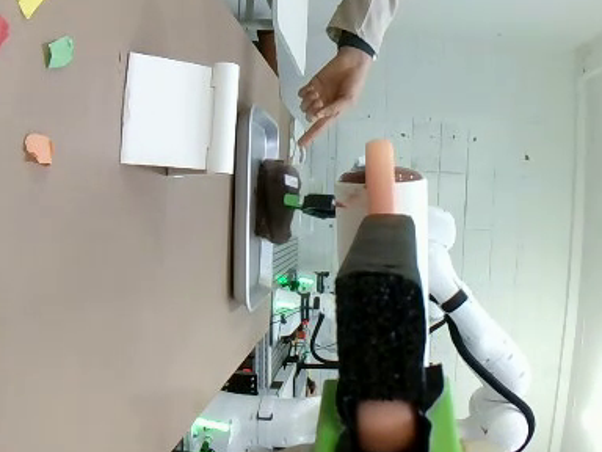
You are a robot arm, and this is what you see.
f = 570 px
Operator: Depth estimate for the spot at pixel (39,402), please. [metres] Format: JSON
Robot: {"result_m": 0.36}
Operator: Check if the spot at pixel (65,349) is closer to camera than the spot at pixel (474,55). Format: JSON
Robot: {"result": true}
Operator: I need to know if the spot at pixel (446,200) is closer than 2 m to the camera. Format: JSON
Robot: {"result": false}
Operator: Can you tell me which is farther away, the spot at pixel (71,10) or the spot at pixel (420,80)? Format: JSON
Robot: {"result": "spot at pixel (420,80)"}
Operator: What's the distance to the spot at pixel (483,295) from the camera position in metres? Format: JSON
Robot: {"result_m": 3.76}
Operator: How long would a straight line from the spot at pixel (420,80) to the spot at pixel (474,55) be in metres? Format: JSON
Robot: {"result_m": 0.42}
